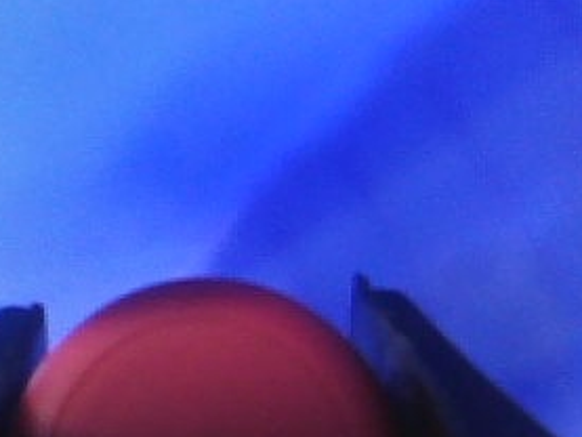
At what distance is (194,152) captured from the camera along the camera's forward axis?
0.497 feet

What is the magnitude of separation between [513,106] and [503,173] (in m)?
0.010

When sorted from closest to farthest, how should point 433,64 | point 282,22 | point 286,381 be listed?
point 286,381 < point 282,22 < point 433,64

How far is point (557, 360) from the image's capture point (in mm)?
152

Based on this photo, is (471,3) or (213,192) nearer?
(471,3)

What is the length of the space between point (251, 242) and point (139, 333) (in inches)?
3.44

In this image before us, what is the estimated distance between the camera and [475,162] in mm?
153

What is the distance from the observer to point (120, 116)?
0.434 ft

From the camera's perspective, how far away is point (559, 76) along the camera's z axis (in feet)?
0.459

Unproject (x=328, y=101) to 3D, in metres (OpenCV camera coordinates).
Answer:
(0.006, -0.017, 0.154)

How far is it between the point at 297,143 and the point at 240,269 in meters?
0.036

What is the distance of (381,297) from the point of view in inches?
4.55

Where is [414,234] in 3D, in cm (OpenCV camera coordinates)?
(1.9, 0.2, 16.3)

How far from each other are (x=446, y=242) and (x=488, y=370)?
0.76 inches

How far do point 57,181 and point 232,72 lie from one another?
29mm

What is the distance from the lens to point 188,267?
194 mm

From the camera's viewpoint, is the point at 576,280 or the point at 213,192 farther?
the point at 213,192

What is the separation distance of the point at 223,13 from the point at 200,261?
7.9 cm

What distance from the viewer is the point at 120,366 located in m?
0.096

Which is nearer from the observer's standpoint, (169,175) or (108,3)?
(108,3)

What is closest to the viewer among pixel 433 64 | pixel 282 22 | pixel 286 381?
pixel 286 381

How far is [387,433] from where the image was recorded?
0.095 m

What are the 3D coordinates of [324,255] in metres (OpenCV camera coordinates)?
(0.005, 0.006, 0.175)
